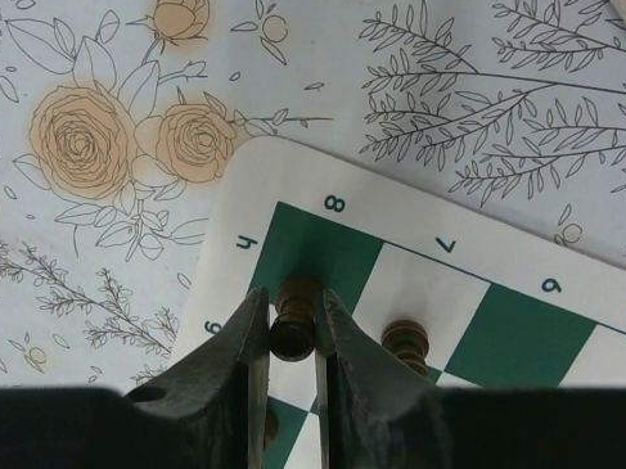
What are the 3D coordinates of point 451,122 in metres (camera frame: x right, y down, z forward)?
(0.041, -0.033, 0.152)

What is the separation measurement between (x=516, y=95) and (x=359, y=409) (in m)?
0.115

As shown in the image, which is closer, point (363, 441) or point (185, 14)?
point (363, 441)

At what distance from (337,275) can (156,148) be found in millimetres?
74

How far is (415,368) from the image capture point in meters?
0.155

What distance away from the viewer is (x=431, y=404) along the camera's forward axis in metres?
0.039

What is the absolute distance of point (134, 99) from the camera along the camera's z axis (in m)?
0.162

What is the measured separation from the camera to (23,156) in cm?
17.4

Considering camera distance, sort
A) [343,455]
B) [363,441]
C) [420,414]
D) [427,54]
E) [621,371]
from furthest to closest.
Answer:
1. [621,371]
2. [427,54]
3. [343,455]
4. [363,441]
5. [420,414]

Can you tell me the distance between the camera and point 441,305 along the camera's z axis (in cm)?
17.0

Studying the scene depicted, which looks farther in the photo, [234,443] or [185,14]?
[185,14]

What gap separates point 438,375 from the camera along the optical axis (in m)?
0.179

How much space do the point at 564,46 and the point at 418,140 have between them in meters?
0.047

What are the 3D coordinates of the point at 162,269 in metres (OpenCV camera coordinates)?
(-0.055, 0.013, 0.181)

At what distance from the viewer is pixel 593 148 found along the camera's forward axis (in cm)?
15.0

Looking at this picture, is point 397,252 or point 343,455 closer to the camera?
point 343,455

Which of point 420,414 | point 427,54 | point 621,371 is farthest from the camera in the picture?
point 621,371

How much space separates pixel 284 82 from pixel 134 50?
0.162 feet

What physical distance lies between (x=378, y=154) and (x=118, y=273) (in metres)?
0.103

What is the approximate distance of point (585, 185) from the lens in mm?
153

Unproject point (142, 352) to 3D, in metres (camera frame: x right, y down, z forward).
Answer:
(-0.067, 0.046, 0.193)

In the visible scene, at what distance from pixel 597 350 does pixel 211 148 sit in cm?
14.4

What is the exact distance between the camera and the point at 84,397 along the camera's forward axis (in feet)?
0.117
